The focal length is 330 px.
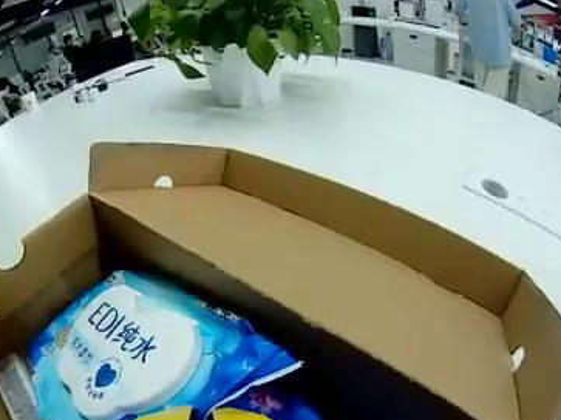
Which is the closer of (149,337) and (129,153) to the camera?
(149,337)

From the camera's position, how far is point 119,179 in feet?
0.763

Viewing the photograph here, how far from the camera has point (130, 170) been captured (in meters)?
0.241

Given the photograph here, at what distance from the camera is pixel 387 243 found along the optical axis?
25.1 cm

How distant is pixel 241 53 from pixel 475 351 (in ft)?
1.735

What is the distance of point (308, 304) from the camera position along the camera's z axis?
132 millimetres

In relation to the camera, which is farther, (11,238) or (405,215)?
(11,238)

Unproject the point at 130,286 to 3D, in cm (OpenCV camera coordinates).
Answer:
(-8.3, 4.2, 16.5)

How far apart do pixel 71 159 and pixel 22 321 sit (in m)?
0.418

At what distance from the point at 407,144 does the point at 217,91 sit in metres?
0.364

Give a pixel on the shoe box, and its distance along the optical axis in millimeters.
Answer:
(316, 309), 129 millimeters

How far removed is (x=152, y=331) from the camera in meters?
0.132

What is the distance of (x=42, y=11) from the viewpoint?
404.9 cm

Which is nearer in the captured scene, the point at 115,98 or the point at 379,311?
the point at 379,311

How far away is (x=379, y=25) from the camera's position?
8.983ft

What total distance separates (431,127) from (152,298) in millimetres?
520

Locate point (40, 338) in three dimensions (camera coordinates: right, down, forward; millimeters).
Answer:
(-161, 85, 164)

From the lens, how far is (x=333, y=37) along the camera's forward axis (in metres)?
0.525
